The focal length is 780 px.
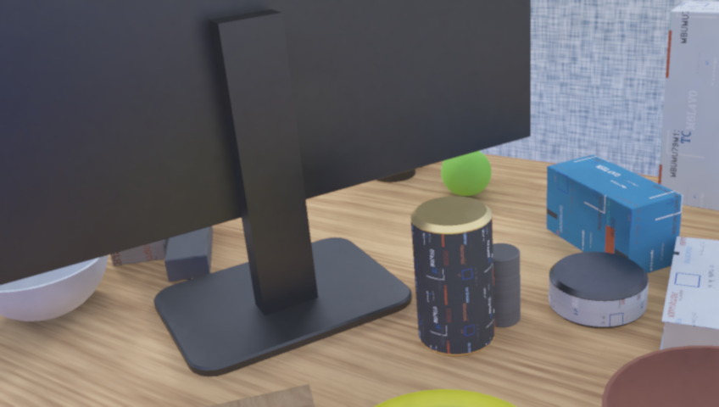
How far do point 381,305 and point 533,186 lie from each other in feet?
1.103

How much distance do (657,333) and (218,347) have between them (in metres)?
0.377

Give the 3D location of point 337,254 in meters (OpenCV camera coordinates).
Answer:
(-0.024, 0.054, 0.826)

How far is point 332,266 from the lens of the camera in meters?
0.803

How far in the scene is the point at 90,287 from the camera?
0.765 m

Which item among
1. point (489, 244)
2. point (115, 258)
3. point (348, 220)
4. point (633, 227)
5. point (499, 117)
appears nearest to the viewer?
point (489, 244)

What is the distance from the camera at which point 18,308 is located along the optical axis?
0.730m

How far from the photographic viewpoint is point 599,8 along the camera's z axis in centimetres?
115.6

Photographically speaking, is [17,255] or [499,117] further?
[499,117]

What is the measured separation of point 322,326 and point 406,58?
263 mm

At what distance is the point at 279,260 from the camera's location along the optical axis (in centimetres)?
71.4

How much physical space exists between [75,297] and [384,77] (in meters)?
0.364

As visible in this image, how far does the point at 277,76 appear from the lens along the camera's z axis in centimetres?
65.6

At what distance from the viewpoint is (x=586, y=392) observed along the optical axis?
23.64 inches

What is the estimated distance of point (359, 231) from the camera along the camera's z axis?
896 mm

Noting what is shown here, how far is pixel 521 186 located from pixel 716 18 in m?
0.294

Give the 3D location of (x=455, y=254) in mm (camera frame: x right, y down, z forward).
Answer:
(76, 40, 614)

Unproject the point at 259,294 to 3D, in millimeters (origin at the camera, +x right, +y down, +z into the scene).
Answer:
(-92, 84, 722)

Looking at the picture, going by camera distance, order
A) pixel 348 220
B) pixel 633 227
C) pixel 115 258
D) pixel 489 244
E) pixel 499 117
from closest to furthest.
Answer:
pixel 489 244 → pixel 633 227 → pixel 499 117 → pixel 115 258 → pixel 348 220

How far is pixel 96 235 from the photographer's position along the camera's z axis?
0.654 metres

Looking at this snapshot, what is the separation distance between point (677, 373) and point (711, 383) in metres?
0.025

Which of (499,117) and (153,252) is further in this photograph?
(153,252)
